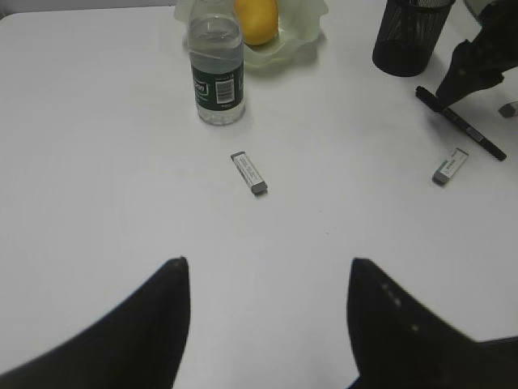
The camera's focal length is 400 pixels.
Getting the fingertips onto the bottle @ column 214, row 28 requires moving 49mm left, 70mm up and 327mm forward.
